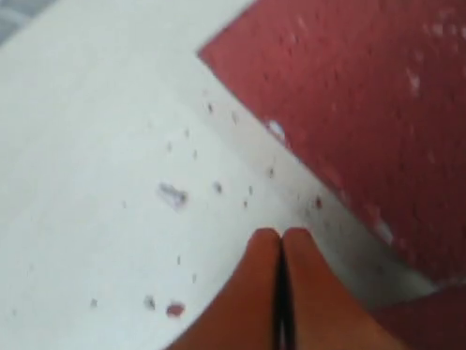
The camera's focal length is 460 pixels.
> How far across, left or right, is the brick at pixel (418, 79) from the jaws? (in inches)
Close to 1.8 in right.
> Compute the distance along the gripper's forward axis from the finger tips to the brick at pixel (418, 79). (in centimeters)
Roughly 5.2 cm.
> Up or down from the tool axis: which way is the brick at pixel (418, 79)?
Shift up.
